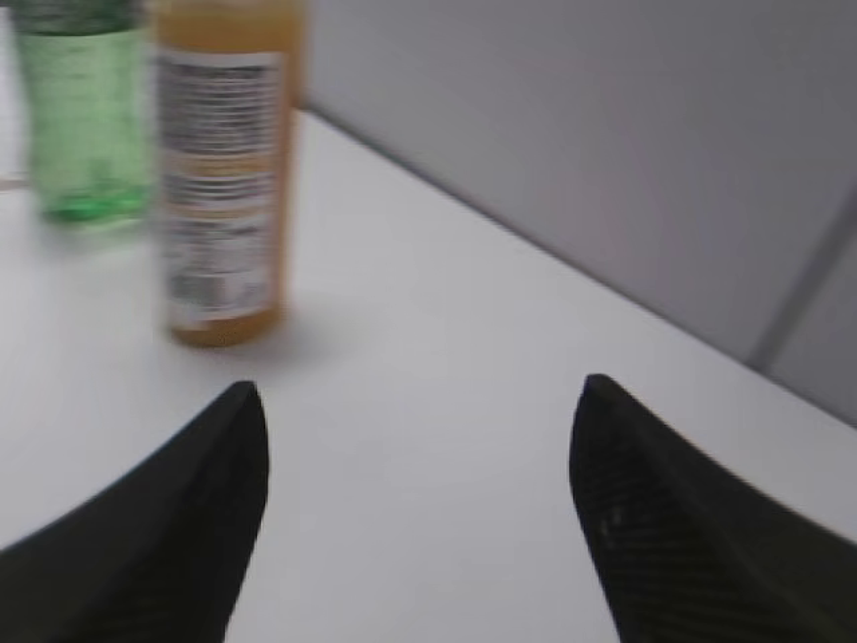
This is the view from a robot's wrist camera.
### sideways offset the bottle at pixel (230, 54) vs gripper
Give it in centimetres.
5.9 to the left

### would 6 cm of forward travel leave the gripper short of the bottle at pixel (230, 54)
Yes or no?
Yes

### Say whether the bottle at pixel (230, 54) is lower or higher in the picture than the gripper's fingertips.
Higher

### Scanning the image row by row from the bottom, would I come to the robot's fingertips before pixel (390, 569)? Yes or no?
No

